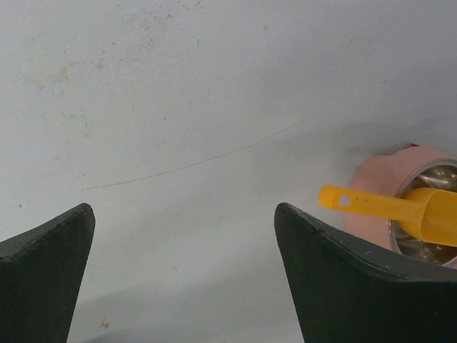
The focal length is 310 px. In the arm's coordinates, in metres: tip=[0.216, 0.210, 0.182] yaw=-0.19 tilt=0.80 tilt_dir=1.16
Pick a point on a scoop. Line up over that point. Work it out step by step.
Scoop: pixel (428, 213)
Spot straight below the gripper: (147, 171)
Error right in the picture: about 0.299 m
Error up in the picture: about -0.048 m
Picture right, in the arm's axes = (cos(yaw), sin(yaw)) = (cos(-0.19), sin(-0.19)) = (0.982, -0.189)
Picture up, in the arm's axes = (-sin(yaw), cos(yaw)) = (0.189, 0.982)
Move = error right * picture right + error up * picture up = 0.299 * (0.982, -0.189) + (-0.048) * (0.189, 0.982) = (0.285, -0.104) m
New position = tip + move = (0.216, 0.210) + (0.285, -0.104) = (0.501, 0.106) m
Length of the move = sqrt(0.285^2 + (-0.104)^2) = 0.303 m
Lined up before the move (within 0.02 m)? 0.303 >= 0.02, so no
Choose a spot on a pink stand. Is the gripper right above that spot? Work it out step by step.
Pink stand: pixel (378, 171)
Spot straight below the gripper: (147, 171)
Error right in the picture: about 0.266 m
Error up in the picture: about -0.006 m
Picture right, in the arm's axes = (cos(yaw), sin(yaw)) = (cos(-0.19), sin(-0.19)) = (0.982, -0.189)
Picture up, in the arm's axes = (-sin(yaw), cos(yaw)) = (0.189, 0.982)
Move = error right * picture right + error up * picture up = 0.266 * (0.982, -0.189) + (-0.006) * (0.189, 0.982) = (0.260, -0.056) m
New position = tip + move = (0.216, 0.210) + (0.260, -0.056) = (0.476, 0.154) m
Length of the move = sqrt(0.260^2 + (-0.056)^2) = 0.266 m
Lined up (within 0.02 m)? 0.266 >= 0.02, so no
